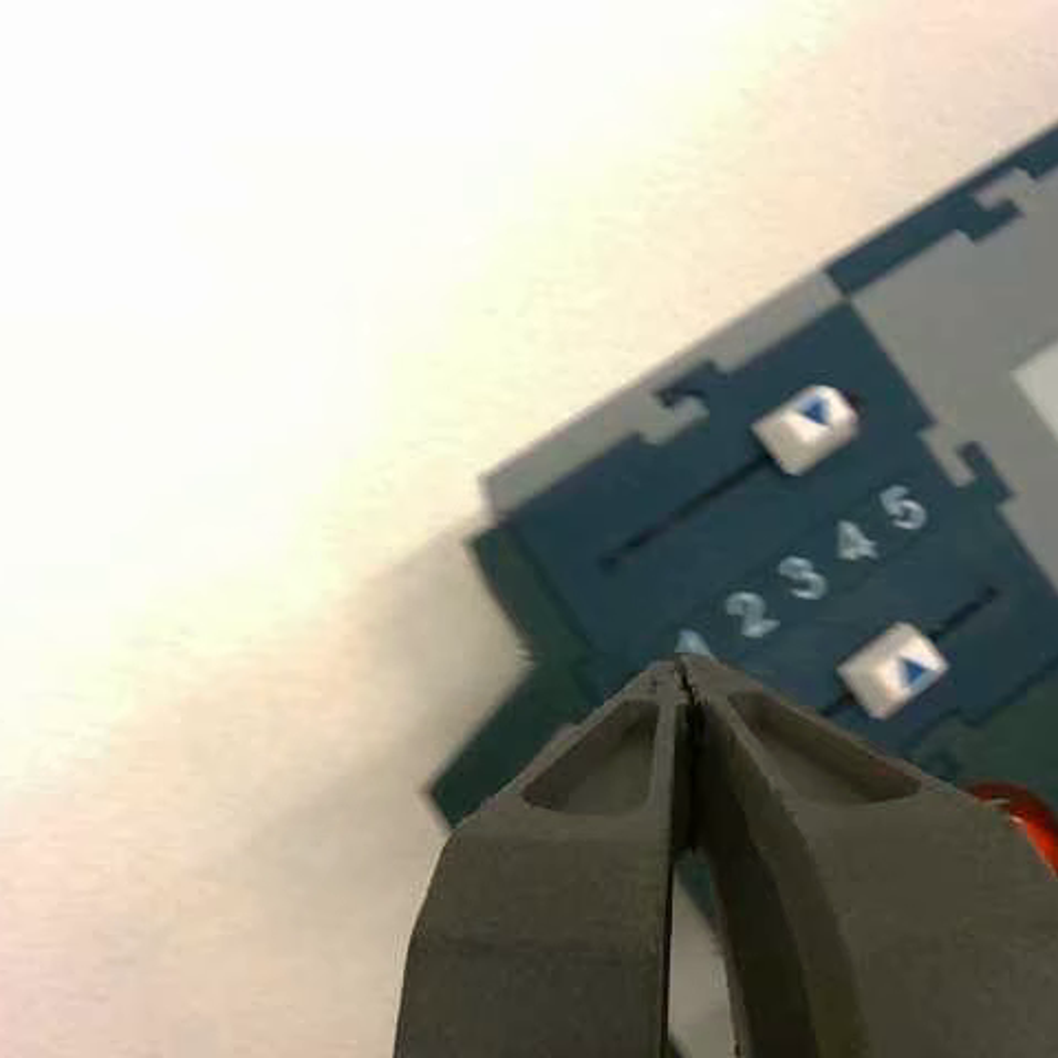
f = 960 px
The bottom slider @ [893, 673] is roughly 2.0 cm across.
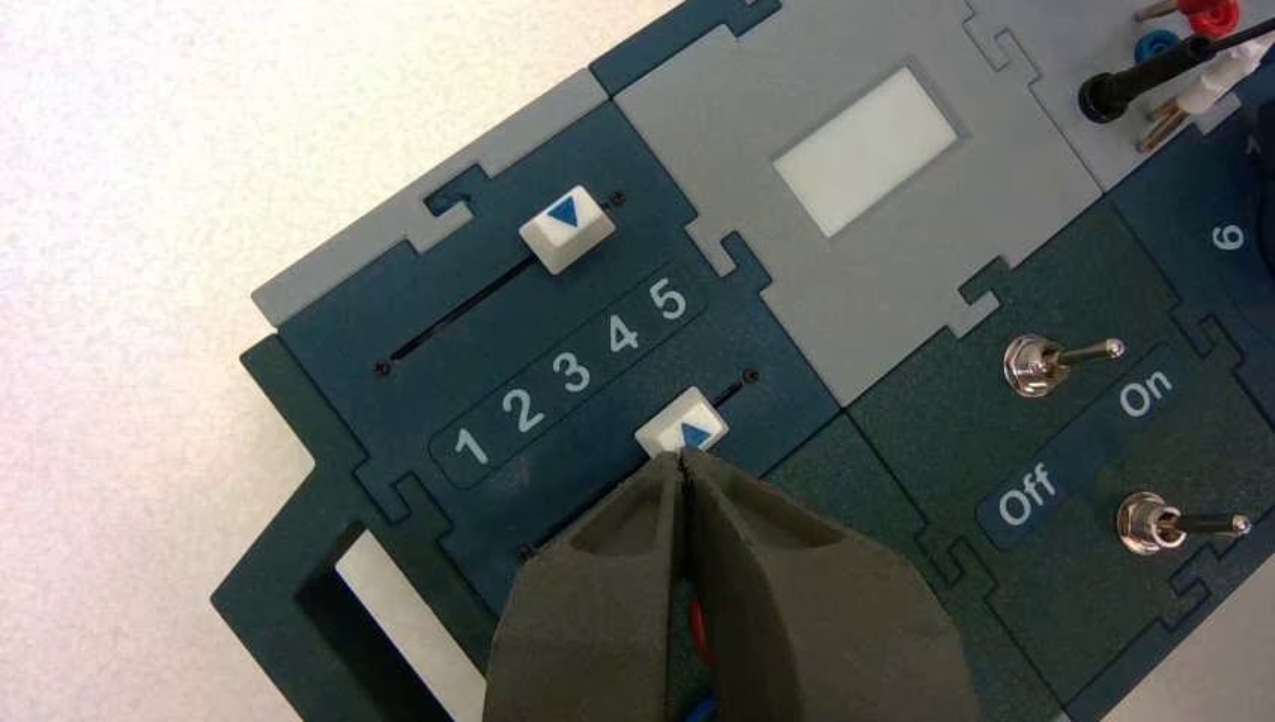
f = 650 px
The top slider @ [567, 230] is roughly 1.9 cm across.
